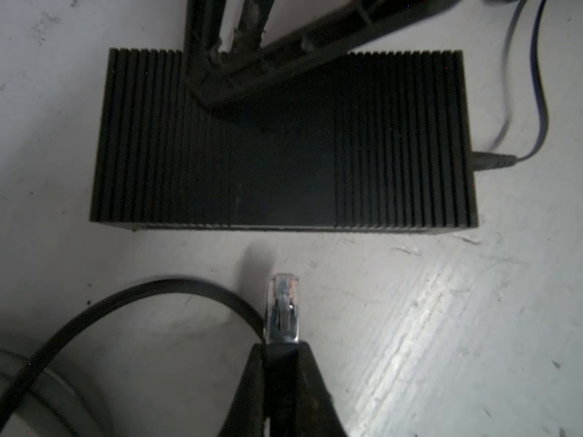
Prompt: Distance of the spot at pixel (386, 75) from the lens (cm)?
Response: 10.0 cm

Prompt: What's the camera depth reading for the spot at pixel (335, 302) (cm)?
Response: 11.1 cm

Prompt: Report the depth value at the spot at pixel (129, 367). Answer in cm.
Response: 10.4 cm

